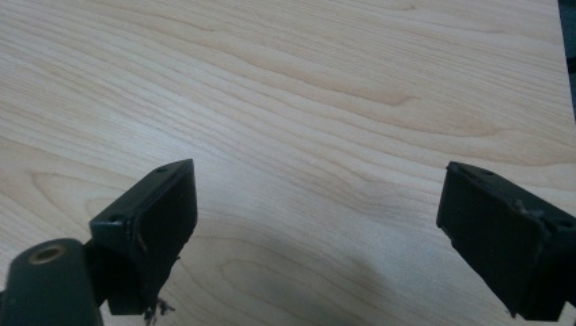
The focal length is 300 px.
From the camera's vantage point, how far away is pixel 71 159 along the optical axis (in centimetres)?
13.8

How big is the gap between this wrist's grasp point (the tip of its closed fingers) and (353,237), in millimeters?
36

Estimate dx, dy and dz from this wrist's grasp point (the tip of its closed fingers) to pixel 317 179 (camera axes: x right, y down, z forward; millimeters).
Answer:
(5, 2, 28)

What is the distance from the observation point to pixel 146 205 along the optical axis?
0.218 ft

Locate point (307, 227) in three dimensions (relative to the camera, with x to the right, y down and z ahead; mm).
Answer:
(9, 28, 128)

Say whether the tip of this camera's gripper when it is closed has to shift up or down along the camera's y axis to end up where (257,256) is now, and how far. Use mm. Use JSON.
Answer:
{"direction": "down", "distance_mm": 32}

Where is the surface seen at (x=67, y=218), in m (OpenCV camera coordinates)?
(-0.093, 0.023, 0.123)

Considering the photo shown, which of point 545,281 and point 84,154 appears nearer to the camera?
point 545,281

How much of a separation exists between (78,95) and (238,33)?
0.10 meters

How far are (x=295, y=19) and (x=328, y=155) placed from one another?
0.11 meters

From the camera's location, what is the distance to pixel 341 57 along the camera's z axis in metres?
0.19

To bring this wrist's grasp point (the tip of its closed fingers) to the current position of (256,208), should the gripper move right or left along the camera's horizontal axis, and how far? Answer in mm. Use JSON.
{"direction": "left", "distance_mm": 23}

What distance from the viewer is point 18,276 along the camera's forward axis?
53 millimetres

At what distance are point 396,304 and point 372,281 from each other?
12mm

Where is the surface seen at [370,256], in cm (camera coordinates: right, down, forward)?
(3.5, 3.9, 12.3)

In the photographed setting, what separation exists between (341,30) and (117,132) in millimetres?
155

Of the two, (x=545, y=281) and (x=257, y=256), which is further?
(x=257, y=256)

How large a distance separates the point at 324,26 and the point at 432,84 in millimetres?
83

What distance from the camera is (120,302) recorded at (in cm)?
6.6

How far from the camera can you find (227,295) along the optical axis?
0.368 ft

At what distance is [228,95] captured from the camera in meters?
0.17

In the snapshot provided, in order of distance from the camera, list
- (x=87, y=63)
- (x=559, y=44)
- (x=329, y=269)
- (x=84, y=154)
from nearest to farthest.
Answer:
(x=329, y=269) → (x=84, y=154) → (x=87, y=63) → (x=559, y=44)

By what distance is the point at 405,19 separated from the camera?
0.706ft

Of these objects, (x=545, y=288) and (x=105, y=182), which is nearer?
(x=545, y=288)

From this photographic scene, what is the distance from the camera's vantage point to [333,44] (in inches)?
7.66

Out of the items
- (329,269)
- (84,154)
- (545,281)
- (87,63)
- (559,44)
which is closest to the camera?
(545,281)

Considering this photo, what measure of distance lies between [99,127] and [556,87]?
270 mm
